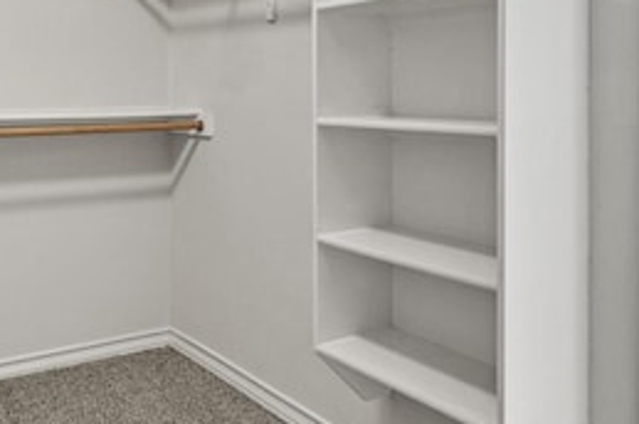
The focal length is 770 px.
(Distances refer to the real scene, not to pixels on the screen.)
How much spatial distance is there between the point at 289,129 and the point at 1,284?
141 cm

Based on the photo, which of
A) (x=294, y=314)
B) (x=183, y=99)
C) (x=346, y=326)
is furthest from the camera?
(x=183, y=99)

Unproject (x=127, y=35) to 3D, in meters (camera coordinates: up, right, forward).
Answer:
(0.80, -0.87, 3.35)

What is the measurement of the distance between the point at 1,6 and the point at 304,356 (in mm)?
1837

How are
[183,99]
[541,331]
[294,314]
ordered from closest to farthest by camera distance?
[541,331], [294,314], [183,99]

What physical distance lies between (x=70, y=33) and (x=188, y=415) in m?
1.64

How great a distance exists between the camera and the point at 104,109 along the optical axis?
10.4 feet

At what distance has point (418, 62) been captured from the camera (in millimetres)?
2239

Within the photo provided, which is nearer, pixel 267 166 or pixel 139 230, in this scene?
pixel 267 166

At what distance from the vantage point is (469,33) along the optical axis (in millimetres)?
2091

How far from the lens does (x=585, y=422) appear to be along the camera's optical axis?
197 centimetres

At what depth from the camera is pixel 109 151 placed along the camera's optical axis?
11.1 ft

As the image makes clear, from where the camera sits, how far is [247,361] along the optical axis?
318cm

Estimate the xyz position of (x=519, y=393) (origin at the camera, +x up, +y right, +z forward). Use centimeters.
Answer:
(-37, 42, 177)

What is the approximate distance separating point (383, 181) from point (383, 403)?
699 mm

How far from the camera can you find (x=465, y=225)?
219cm

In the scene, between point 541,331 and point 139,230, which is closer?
point 541,331

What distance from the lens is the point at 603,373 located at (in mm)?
1930

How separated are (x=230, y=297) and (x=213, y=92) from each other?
86cm

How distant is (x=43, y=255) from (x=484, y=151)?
6.64ft

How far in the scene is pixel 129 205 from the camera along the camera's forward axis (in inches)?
138

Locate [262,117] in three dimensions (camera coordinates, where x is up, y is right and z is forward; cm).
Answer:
(37, -22, 295)
